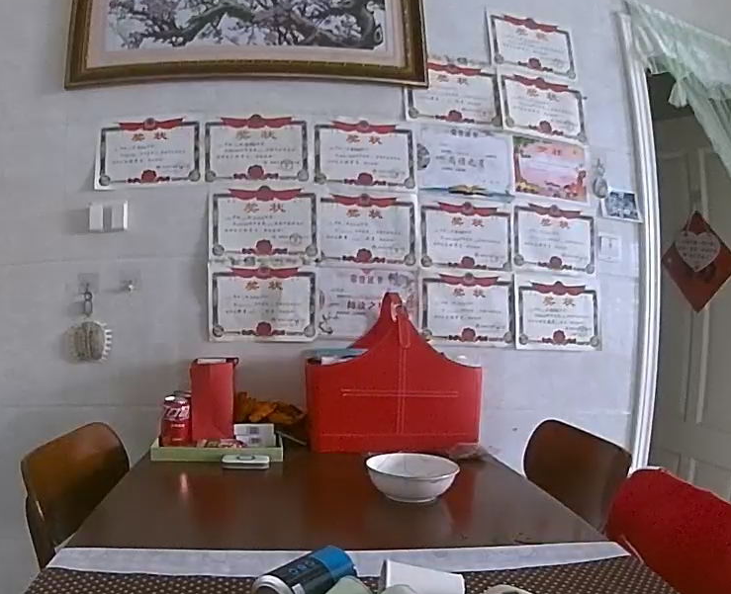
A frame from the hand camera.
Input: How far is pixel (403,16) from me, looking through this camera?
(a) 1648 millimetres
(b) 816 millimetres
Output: (a)
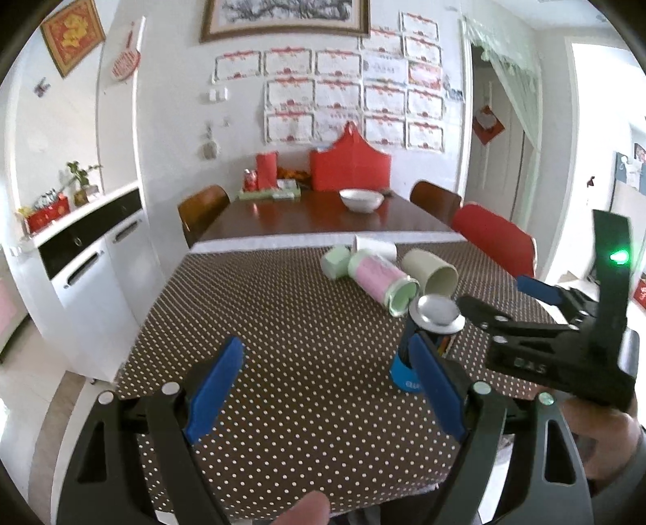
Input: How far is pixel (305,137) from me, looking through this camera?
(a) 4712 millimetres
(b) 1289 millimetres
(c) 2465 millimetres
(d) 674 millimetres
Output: (b)
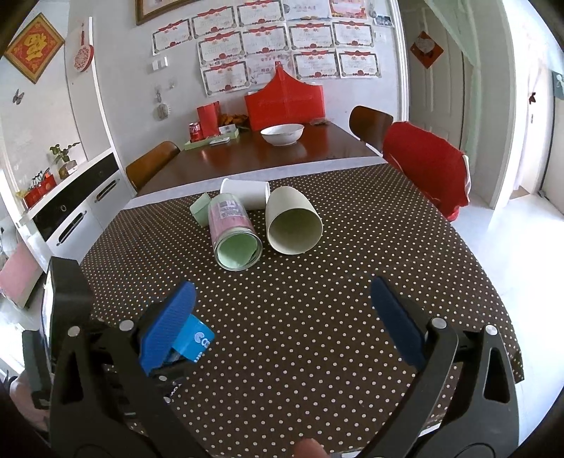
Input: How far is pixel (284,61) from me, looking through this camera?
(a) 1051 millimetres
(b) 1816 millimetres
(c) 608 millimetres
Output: (a)
